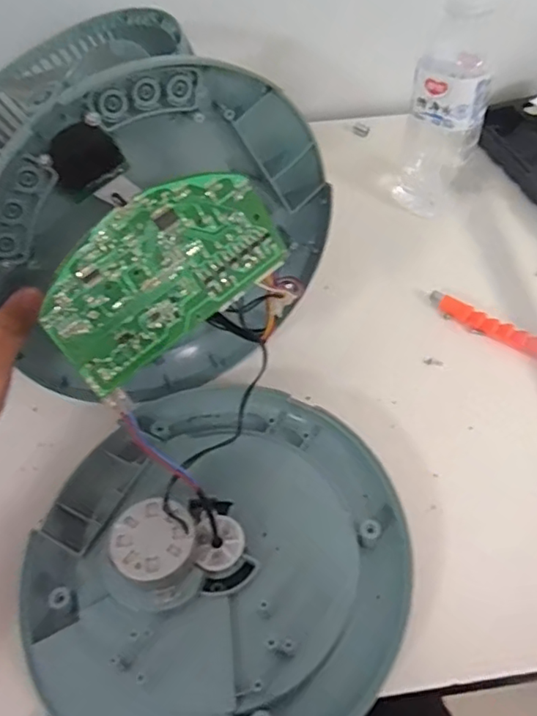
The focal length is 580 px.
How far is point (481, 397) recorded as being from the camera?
0.46m

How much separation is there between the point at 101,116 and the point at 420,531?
33.2 centimetres

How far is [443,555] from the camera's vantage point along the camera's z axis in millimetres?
392

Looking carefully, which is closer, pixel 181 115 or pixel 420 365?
pixel 181 115

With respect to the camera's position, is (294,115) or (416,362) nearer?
(294,115)

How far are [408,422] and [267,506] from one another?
13.4 centimetres

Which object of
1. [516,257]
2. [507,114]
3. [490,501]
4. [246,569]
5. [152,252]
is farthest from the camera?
[507,114]

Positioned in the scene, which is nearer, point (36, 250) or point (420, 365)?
point (36, 250)

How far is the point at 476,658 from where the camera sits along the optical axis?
14.07 inches

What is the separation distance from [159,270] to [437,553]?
0.26m

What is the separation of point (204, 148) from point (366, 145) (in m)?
0.34

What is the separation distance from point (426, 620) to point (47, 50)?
59.0cm

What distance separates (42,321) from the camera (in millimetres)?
304

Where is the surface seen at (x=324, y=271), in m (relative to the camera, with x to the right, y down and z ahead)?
(0.054, -0.083, 0.548)

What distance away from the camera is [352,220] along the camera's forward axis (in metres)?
0.59

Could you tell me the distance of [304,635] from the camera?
1.153ft

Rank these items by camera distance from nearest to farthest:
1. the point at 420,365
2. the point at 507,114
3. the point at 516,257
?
the point at 420,365 → the point at 516,257 → the point at 507,114

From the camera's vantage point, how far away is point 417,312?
1.675 ft

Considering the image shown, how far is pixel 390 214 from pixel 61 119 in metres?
0.38

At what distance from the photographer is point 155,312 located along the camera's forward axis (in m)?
0.33

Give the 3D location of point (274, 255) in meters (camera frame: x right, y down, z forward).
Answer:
(0.004, -0.066, 0.366)

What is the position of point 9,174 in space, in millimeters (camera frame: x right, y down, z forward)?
(-138, -98, 309)

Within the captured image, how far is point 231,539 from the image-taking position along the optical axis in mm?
373
